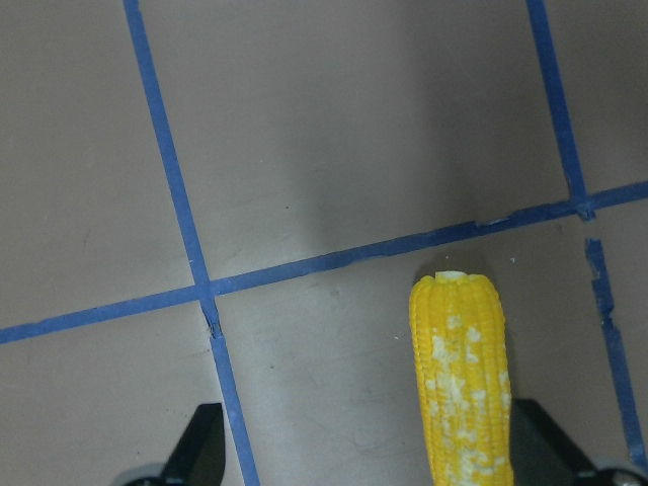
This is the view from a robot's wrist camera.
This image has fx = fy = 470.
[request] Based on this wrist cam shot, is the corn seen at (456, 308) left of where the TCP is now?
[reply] no
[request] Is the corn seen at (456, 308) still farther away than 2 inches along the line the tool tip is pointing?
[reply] yes
